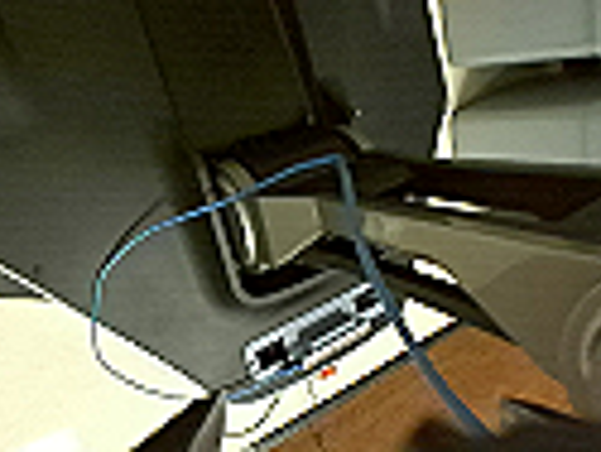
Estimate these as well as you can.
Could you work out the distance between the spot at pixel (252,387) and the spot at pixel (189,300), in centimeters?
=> About 13.6 cm
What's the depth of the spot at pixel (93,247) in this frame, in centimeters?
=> About 43.7 cm
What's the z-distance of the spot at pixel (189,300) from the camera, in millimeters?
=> About 484 mm
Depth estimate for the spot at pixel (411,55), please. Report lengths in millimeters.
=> About 628 mm
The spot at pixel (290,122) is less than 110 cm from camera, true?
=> Yep
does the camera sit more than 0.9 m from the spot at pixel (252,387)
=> Nope
